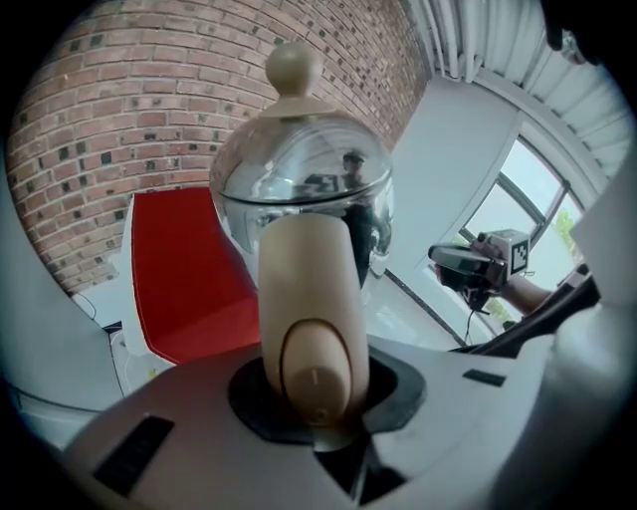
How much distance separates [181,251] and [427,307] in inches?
94.23

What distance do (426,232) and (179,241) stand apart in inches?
81.44

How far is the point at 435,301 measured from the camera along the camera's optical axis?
5.340ft

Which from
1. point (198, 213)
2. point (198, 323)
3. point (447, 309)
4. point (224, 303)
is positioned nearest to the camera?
point (198, 323)

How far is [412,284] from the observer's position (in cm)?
179.3

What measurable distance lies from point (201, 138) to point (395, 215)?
6.381ft

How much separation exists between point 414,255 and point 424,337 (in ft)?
3.284

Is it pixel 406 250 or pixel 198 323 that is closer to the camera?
pixel 198 323

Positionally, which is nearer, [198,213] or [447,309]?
[198,213]

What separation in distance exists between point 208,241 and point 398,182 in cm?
196.8

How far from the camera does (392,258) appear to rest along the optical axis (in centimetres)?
189.2

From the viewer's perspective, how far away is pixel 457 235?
147.0 centimetres

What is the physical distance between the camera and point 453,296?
1.472 meters

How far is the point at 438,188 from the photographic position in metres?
1.332

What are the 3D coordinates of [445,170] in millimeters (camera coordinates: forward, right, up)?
(1224, 1388, 928)

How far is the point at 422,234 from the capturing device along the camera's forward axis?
5.184ft

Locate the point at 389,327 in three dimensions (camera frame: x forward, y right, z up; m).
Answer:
(1.385, 0.735, -0.746)

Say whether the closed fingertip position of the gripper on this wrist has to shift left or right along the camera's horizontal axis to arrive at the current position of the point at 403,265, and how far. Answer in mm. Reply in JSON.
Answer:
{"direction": "right", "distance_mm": 1107}

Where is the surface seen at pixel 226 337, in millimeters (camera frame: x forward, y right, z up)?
(298, -219, -195)

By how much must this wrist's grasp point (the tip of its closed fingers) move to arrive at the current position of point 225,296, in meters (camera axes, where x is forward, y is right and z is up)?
(0.169, -0.203, -0.033)

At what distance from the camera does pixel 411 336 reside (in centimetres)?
138.0

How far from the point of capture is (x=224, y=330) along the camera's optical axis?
0.923 feet

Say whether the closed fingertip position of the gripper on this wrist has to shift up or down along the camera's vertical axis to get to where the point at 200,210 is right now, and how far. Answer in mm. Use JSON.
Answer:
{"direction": "up", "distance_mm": 209}

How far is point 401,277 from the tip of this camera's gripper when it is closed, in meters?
2.100

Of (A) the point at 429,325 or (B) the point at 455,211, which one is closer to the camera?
(B) the point at 455,211

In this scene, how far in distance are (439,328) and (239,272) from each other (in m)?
2.404

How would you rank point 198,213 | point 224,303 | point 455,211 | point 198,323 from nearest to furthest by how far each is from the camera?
1. point 198,323
2. point 224,303
3. point 198,213
4. point 455,211
